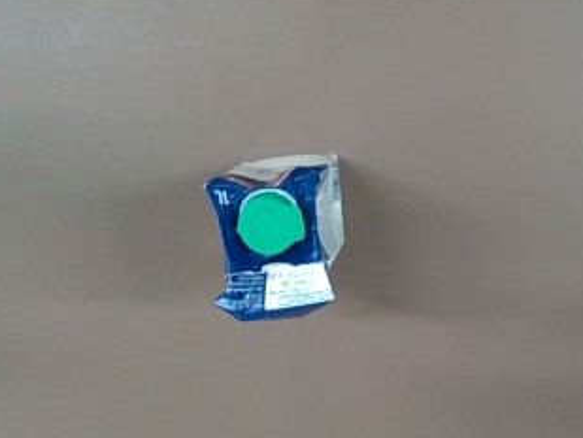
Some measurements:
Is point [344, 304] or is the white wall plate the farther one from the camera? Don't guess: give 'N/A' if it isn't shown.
N/A

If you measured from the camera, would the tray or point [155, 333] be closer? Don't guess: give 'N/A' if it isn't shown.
N/A

